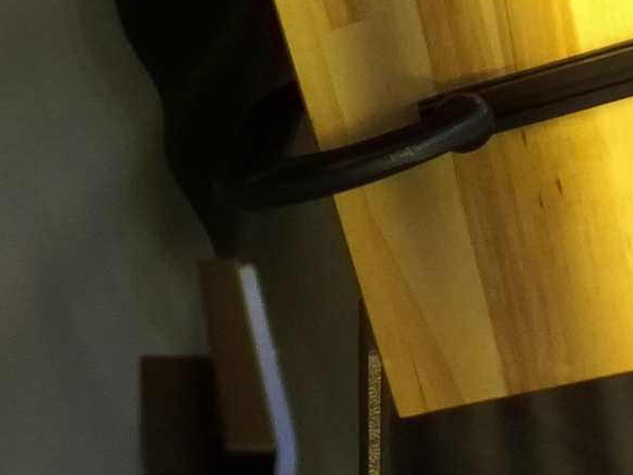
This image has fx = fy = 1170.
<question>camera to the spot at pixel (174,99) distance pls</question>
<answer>57.2 cm</answer>
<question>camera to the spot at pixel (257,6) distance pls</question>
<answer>54.5 cm</answer>
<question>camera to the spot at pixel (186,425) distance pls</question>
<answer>12.2 cm</answer>
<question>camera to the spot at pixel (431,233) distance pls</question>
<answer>57.1 cm</answer>
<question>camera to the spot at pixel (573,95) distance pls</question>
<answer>54.3 cm</answer>
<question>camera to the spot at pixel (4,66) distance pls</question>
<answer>47.6 cm</answer>
